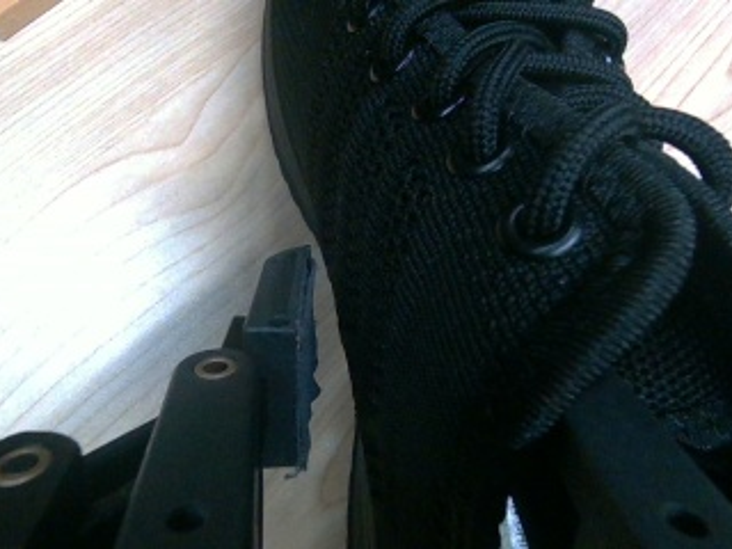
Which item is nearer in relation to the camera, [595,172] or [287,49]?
[595,172]

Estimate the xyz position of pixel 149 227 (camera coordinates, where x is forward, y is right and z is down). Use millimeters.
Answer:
(160, -72, -16)

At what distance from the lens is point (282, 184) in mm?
169

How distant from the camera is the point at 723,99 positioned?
0.650 feet

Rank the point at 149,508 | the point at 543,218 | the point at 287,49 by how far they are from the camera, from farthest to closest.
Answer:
the point at 287,49
the point at 543,218
the point at 149,508

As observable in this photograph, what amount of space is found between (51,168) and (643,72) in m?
0.219

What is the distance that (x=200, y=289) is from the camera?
0.158 m

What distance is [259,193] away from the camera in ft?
0.549

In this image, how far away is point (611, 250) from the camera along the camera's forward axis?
0.244 feet

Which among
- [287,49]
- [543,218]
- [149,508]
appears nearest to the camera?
[149,508]

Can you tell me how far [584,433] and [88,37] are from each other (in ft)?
0.652

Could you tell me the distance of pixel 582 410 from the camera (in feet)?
0.221

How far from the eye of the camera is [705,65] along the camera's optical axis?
0.658ft

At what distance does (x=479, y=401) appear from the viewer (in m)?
0.074

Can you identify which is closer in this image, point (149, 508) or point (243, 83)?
point (149, 508)

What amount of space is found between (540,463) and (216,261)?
0.120m

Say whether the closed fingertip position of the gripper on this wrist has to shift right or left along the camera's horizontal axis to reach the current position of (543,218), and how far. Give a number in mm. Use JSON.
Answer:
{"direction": "right", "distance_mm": 27}

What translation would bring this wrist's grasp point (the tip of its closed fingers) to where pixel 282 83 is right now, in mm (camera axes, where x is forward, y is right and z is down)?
(34, -24, -65)

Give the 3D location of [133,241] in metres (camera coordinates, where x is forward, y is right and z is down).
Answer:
(0.159, -0.077, -0.011)

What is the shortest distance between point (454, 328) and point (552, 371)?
1.6cm

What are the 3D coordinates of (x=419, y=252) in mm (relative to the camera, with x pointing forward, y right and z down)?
(87, 9, -4)

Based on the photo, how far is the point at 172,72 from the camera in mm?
173

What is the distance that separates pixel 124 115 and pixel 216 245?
0.192 ft

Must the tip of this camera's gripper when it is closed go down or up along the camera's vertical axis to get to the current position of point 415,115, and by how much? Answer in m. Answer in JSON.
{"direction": "up", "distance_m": 0.037}

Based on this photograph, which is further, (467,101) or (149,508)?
(467,101)

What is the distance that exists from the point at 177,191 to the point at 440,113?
107 millimetres

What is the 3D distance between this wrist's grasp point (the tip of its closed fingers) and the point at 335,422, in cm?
5.6
